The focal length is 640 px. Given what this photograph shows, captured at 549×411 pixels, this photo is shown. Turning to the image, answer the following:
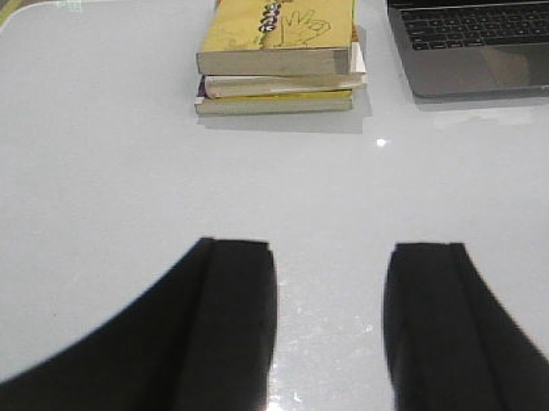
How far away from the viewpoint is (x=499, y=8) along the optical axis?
2.429 feet

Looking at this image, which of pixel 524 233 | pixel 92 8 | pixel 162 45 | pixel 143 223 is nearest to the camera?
pixel 524 233

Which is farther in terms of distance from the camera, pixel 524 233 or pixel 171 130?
pixel 171 130

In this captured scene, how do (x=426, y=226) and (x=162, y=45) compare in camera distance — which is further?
(x=162, y=45)

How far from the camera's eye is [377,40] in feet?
2.367

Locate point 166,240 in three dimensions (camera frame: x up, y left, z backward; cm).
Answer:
(-2.6, 8.1, -50.3)

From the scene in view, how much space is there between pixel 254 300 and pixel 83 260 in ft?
1.377

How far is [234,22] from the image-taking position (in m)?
0.635

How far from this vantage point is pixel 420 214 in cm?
50.1

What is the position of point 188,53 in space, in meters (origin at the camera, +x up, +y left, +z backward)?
(0.172, 0.097, -0.726)

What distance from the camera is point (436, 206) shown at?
1.660ft

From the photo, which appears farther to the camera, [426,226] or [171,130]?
[171,130]

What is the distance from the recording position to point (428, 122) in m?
0.591

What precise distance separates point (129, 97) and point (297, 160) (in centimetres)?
20.6

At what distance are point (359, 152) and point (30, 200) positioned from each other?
27.6cm

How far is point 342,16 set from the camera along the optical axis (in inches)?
24.44

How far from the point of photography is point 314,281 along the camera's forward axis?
1.510 ft

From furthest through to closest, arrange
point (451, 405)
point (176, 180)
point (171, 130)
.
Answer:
1. point (171, 130)
2. point (176, 180)
3. point (451, 405)

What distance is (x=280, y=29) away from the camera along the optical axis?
614 mm

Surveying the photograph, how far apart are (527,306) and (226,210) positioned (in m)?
0.236

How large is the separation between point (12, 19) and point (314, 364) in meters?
0.632

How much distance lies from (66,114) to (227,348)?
60.3 centimetres

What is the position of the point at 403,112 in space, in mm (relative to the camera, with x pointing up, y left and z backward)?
(89, -124, -607)
